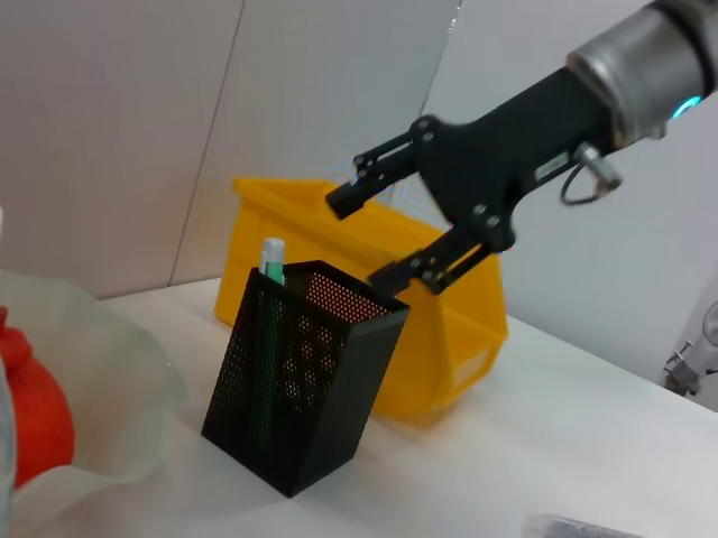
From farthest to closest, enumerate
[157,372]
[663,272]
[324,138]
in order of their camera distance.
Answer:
[663,272] > [324,138] > [157,372]

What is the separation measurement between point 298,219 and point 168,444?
0.187m

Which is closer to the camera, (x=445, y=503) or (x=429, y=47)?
(x=445, y=503)

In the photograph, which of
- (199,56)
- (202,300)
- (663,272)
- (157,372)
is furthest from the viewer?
(663,272)

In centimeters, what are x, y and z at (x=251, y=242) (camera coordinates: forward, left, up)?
(53.0, 7.7, 2.3)

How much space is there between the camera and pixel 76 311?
0.401 m

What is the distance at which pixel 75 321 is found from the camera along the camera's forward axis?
0.398 metres

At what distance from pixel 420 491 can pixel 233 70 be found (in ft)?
1.167

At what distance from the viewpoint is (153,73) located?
48.7 cm

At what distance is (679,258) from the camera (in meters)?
0.809

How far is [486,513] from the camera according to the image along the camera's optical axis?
0.431 metres

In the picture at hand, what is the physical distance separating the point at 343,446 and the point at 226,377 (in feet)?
0.276

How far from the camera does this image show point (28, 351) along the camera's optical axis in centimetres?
31.6

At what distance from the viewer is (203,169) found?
1.899 feet

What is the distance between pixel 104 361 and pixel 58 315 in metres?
0.045

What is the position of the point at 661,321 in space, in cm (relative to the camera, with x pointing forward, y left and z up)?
(82.8, -37.2, -5.9)

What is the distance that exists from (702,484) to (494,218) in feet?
1.292

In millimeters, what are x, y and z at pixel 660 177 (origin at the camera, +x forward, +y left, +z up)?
(803, -360, 110)

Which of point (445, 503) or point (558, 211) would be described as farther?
point (558, 211)

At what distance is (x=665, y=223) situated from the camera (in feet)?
2.653

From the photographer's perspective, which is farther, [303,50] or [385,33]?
[385,33]

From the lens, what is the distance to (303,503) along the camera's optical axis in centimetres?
38.2

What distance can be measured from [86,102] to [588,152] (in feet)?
1.032
